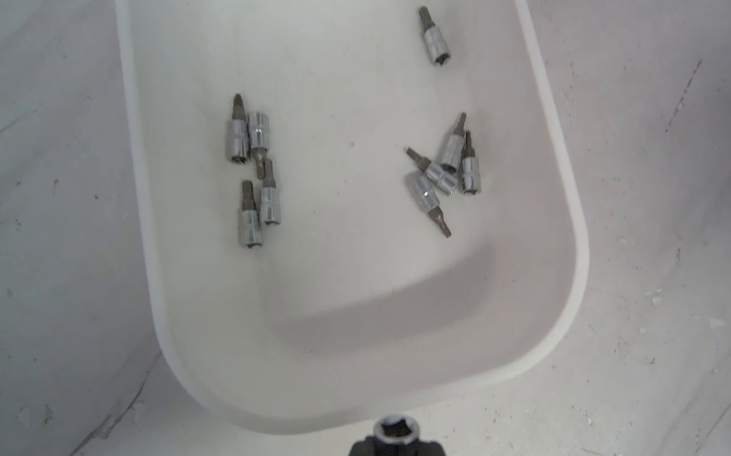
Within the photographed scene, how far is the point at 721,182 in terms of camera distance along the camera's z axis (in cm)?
20.1

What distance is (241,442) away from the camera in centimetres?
18.8

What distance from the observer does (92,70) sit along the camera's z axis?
0.24 metres

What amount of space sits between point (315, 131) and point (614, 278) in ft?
0.62

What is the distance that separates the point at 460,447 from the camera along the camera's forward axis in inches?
7.09

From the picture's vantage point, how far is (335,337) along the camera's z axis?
19.3 cm

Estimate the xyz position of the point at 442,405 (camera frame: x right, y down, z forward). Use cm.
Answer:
(4.2, 9.0, 18.5)

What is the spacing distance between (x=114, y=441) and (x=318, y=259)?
135mm

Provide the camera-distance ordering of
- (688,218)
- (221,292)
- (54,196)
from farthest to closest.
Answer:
1. (54,196)
2. (688,218)
3. (221,292)

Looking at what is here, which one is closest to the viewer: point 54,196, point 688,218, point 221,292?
point 221,292

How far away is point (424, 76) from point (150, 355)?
21.0 cm

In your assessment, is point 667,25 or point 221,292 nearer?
point 221,292

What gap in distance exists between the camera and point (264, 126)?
21.3 cm

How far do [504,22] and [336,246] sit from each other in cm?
13.0

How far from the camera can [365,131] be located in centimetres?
21.5

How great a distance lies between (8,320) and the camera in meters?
0.21

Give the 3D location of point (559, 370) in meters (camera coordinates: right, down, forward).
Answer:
(0.107, 0.074, 0.185)

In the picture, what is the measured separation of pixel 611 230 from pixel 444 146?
4.24 inches

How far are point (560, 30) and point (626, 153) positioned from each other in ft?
0.27

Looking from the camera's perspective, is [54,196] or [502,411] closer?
[502,411]

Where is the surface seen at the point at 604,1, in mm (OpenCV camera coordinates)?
(154, -135, 229)

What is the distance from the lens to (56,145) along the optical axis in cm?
22.7
